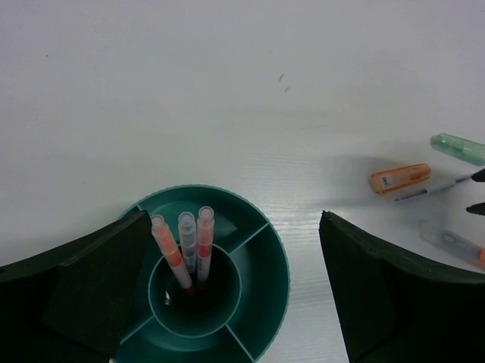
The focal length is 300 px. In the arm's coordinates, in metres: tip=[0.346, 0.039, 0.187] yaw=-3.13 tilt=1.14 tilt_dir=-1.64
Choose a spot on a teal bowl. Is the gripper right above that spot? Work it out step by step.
Teal bowl: at (179, 333)
Spot straight below the gripper: (213, 237)
Error right in the image ≈ -0.026 m
Error up in the image ≈ -0.065 m
Image right, in the arm's axes = (cos(yaw), sin(yaw)) = (cos(-3.13), sin(-3.13)) = (-1.000, -0.012)
Image up, in the arm's axes = (-sin(yaw), cos(yaw)) = (0.012, -1.000)
Move = error right × image right + error up × image up = -0.026 × (-1.000, -0.012) + (-0.065) × (0.012, -1.000) = (0.025, 0.065) m
Target = tip + move = (0.346, 0.039) + (0.025, 0.065) = (0.371, 0.104) m
Length of the move = √(0.025² + 0.065²) = 0.070 m
Lined up (within 0.02 m)? 0.070 ≥ 0.02, so no
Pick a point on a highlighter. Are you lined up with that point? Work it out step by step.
Highlighter: at (392, 179)
Spot straight below the gripper: (213, 237)
Error right in the image ≈ 0.221 m
Error up in the image ≈ 0.074 m
Image right, in the arm's axes = (cos(yaw), sin(yaw)) = (cos(-3.13), sin(-3.13)) = (-1.000, -0.012)
Image up, in the arm's axes = (-sin(yaw), cos(yaw)) = (0.012, -1.000)
Move = error right × image right + error up × image up = 0.221 × (-1.000, -0.012) + 0.074 × (0.012, -1.000) = (-0.220, -0.077) m
Target = tip + move = (0.346, 0.039) + (-0.220, -0.077) = (0.126, -0.038) m
Length of the move = √((-0.220)² + (-0.077)²) = 0.233 m
Lined up (within 0.02 m)? 0.233 ≥ 0.02, so no
